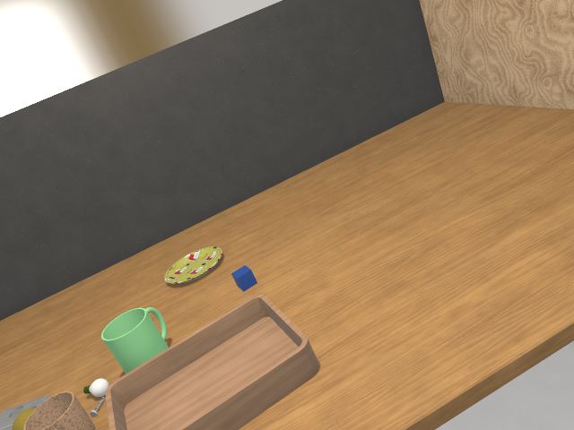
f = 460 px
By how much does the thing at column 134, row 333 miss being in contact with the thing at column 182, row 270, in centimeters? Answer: 20 cm
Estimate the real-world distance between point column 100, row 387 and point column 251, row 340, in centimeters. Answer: 27 cm
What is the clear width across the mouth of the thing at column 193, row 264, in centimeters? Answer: 14 cm
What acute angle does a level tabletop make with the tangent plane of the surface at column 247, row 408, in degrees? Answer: 90 degrees
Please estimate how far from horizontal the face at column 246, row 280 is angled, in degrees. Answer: 90 degrees
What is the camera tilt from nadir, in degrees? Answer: 68 degrees
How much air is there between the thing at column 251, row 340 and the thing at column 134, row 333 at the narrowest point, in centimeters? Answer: 1 cm
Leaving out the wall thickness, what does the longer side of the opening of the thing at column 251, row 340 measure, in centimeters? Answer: 28 cm
